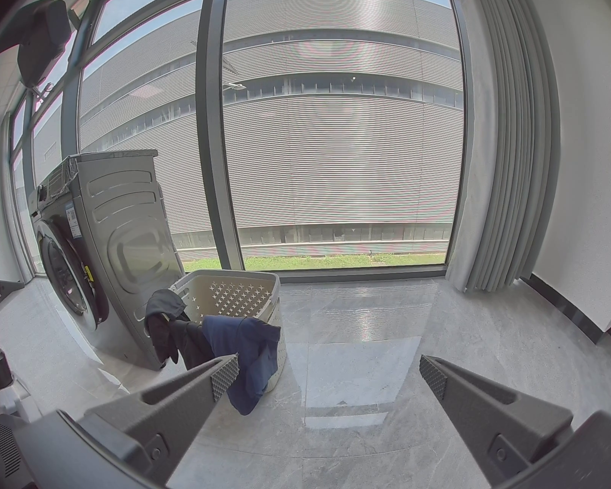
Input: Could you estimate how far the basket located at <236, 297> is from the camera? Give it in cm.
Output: Close to 72.5 cm.
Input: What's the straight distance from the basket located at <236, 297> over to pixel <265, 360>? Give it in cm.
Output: Approximately 33.1 cm.
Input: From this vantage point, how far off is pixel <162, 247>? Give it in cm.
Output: 75.5 cm from the camera.
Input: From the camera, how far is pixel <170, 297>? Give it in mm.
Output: It's 557 mm away.
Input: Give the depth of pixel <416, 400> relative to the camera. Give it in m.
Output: It's 0.475 m away.
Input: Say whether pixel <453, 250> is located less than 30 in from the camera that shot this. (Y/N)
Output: N.
